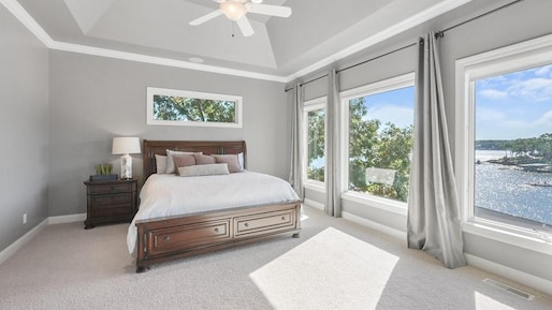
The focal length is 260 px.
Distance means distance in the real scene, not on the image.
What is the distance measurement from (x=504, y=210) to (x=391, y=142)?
1.55 metres

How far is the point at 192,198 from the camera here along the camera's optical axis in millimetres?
2935

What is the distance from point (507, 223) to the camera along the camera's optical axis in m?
2.58

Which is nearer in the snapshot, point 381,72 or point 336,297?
point 336,297

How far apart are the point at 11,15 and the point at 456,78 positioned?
495 centimetres

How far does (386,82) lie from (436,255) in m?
2.27

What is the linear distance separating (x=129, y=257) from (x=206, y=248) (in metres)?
0.84

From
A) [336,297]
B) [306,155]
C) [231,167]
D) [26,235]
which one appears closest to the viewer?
[336,297]

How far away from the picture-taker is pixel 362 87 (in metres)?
4.01

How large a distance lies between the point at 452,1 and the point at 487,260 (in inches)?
105

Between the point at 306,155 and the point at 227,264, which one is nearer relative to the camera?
the point at 227,264

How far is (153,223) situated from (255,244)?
126cm

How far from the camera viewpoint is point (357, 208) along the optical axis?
4.20 metres

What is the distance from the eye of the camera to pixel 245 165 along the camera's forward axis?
5.49m

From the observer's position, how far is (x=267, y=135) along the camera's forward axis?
588cm

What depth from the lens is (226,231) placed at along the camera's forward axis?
3.05 m

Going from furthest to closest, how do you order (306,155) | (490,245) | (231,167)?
(306,155)
(231,167)
(490,245)

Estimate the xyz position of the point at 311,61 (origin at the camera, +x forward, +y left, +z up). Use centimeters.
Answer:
(480, -66, 172)

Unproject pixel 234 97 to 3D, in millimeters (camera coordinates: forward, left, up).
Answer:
(5460, 864, 1211)

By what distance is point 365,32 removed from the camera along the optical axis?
3574mm

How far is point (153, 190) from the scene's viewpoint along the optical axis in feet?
10.0

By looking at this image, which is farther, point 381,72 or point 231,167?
point 231,167

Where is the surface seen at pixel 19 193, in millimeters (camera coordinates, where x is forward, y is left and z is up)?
(3185, 3097, -467)
